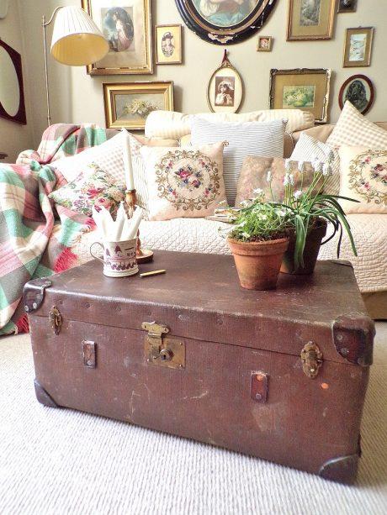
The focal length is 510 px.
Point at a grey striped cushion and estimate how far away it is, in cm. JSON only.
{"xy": [240, 144], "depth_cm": 258.2}
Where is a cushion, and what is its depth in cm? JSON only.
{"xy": [185, 121], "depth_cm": 285.3}
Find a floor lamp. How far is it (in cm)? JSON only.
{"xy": [72, 41], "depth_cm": 289.5}
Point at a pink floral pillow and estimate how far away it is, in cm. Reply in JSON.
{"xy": [90, 192], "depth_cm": 237.8}
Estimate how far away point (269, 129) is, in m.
2.60
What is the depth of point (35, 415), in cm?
170.0
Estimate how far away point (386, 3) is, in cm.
297.5
